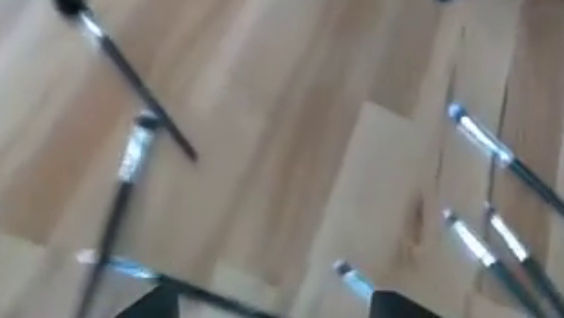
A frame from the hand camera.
Range to the spot at pixel x=429, y=278?

332 millimeters.

camera to the spot at pixel x=236, y=207 distance pls

330 millimeters.

Figure out whether the spot at pixel x=555, y=267 or the spot at pixel x=84, y=225 is nearer the camera.

The spot at pixel x=84, y=225.

What distance separates the spot at pixel x=10, y=99 from the camera?

335 millimeters.

